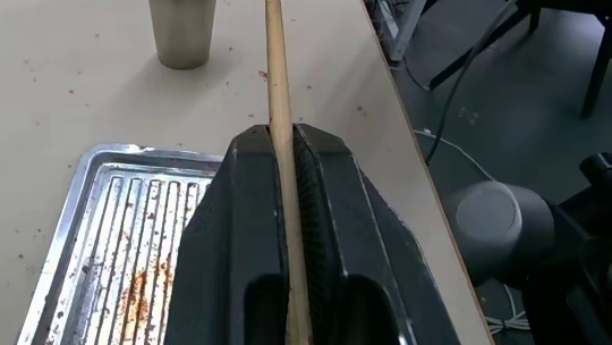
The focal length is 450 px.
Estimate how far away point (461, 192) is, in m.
0.458
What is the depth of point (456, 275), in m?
0.263
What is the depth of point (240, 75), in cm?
38.5
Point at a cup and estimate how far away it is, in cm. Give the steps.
Location: (181, 7)
Edge pixels: (150, 10), (214, 10)
Apparent size = 214 − 150 = 64 px
Actual size ≈ 5.1 cm
Depth = focal length × actual size ÷ apparent size = 450 × 5.1 ÷ 64 = 35.9 cm
